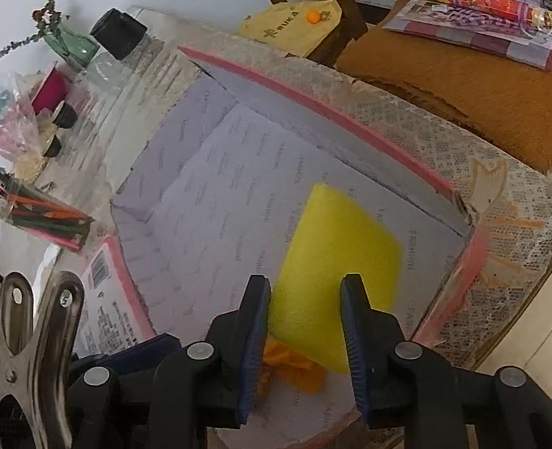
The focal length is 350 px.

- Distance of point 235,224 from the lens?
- 0.273 meters
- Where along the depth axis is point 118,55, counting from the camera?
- 0.684 meters
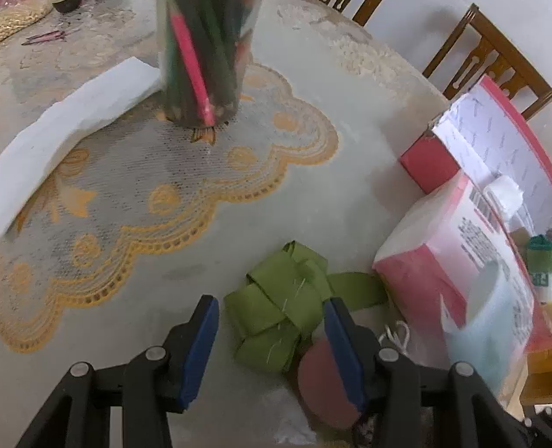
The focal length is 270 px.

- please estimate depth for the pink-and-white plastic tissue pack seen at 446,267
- 0.121 meters
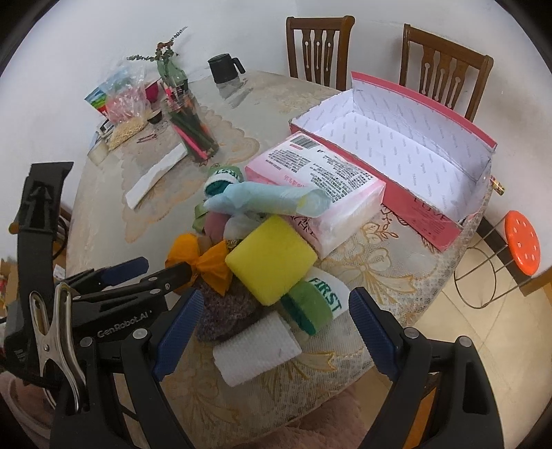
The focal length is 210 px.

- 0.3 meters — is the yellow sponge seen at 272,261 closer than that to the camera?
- yep
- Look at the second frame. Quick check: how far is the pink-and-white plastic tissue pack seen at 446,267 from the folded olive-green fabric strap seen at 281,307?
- 0.092 meters
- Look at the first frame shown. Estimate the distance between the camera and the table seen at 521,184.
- 0.166 meters
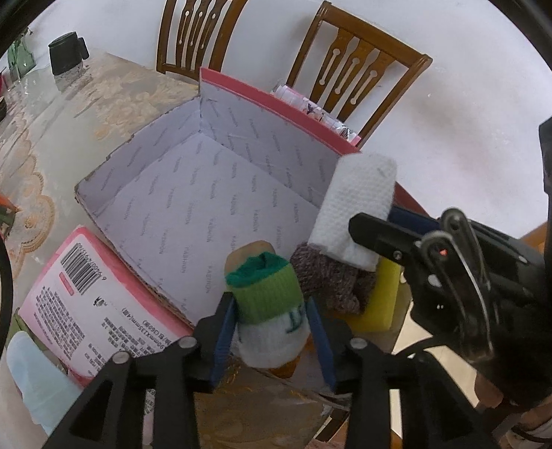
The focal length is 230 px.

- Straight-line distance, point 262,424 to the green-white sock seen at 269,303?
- 0.133 meters
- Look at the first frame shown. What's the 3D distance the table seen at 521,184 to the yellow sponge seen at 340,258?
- 0.128 meters
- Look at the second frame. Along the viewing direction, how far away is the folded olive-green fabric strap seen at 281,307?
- 0.134 meters
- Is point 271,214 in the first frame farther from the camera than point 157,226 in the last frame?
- yep
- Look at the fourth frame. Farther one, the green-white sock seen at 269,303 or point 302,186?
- point 302,186
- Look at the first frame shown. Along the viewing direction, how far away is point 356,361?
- 0.086 meters
